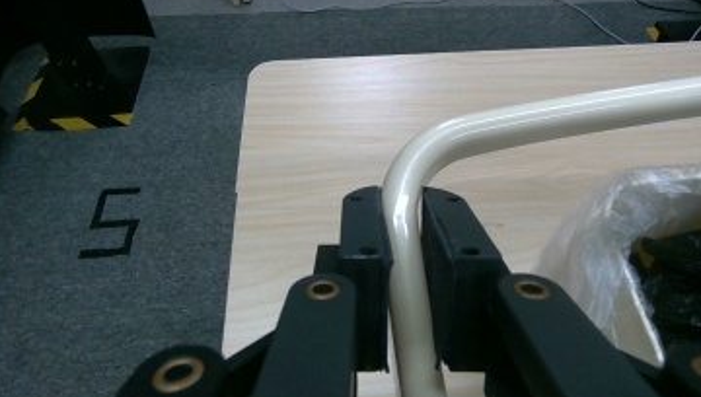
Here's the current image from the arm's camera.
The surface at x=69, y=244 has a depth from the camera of 40.8 inches.
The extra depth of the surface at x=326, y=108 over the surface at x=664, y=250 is 9.1 inches.
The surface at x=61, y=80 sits 52.5 inches from the camera.
